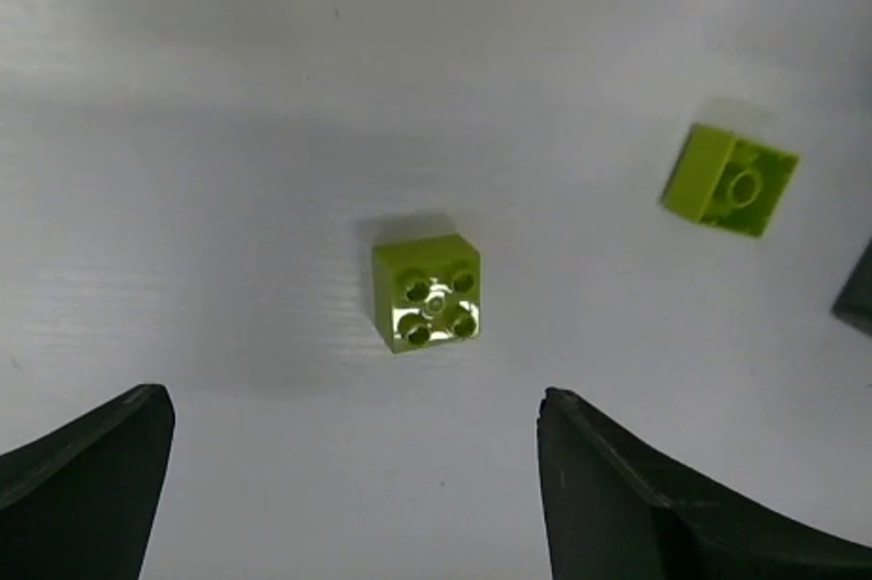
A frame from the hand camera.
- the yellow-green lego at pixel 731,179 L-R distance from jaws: right 12.9 cm
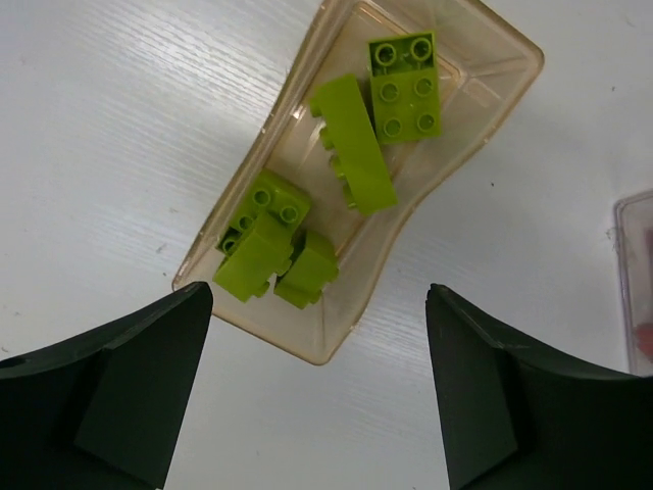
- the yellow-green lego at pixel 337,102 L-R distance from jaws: right 1.0 cm
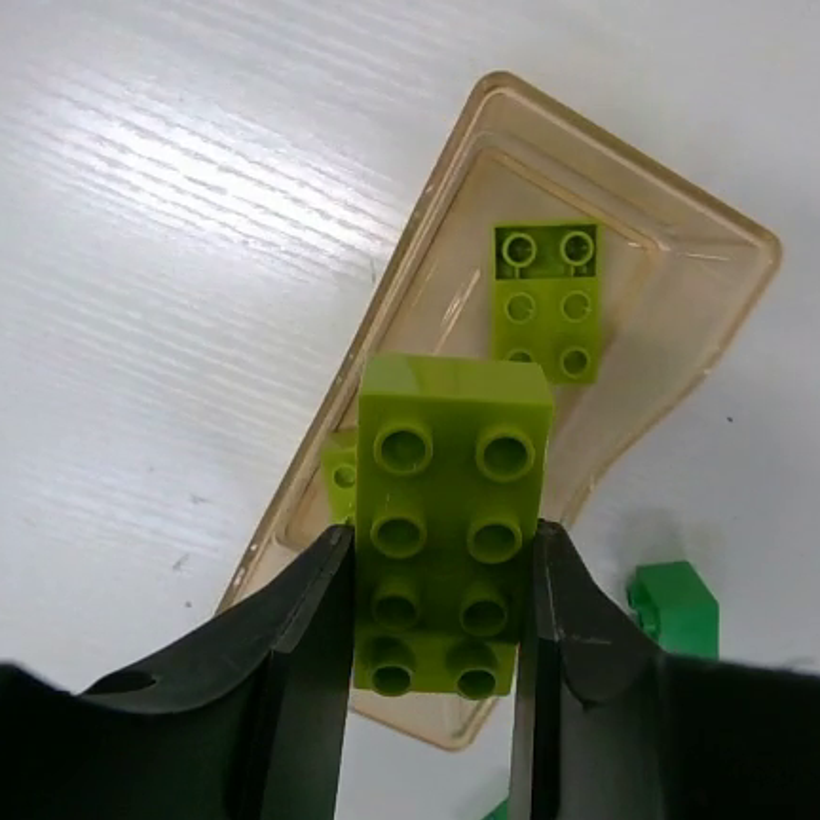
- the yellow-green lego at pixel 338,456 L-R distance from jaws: left 2.7 cm
